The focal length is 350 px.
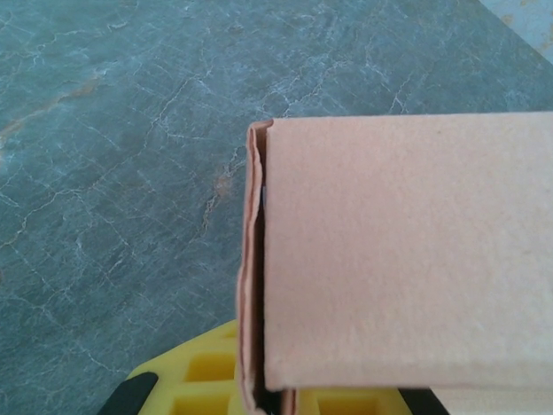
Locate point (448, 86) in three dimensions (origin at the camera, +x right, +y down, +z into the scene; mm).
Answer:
(179, -126, 364)

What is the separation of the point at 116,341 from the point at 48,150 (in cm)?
10.4

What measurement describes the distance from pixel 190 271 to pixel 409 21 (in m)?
0.400

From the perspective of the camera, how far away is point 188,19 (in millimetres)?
269

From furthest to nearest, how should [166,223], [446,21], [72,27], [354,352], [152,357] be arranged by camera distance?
[446,21] > [72,27] > [166,223] > [152,357] > [354,352]

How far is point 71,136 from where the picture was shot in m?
0.185

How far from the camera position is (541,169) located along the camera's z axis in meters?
0.053

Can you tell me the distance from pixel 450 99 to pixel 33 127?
35.4 centimetres

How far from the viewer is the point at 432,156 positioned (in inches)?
2.10

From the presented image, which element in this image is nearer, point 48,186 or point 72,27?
point 48,186

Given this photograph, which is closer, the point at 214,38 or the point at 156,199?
the point at 156,199

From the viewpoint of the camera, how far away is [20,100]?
18.4cm

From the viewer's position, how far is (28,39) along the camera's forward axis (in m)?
0.206

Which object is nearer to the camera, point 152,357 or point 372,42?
point 152,357

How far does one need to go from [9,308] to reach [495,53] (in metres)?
0.559

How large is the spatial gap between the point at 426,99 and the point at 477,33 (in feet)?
0.740

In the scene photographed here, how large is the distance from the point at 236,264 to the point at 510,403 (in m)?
0.125

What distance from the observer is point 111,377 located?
0.138 metres

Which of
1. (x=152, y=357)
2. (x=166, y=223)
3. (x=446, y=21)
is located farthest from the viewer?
(x=446, y=21)

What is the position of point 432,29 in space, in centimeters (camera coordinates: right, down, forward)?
(18.8, -21.5, 42.1)

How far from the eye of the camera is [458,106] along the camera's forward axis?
0.349 meters

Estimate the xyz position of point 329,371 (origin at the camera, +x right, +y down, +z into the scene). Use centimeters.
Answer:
(0.7, 2.0, 4.4)

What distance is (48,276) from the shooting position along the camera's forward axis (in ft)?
0.486
